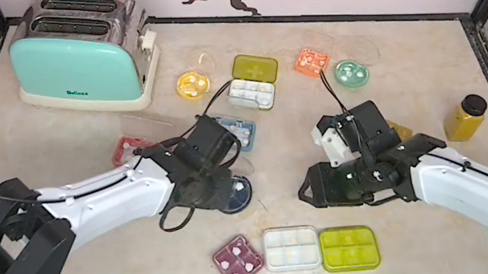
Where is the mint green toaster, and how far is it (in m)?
(84, 50), 0.978 m
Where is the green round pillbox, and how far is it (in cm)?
(349, 73), 112.7 cm
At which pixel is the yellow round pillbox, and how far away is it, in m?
(193, 86), 1.096 m
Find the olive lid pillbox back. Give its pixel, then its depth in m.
(252, 84), 1.103 m
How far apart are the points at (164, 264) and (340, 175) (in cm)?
34.0
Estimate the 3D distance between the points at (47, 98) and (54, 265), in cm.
62.3
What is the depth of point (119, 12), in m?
1.015
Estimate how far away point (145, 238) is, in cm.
89.6
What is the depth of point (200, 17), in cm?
127.0
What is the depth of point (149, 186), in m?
0.593
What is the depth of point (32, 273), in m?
0.442
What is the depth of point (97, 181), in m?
0.553
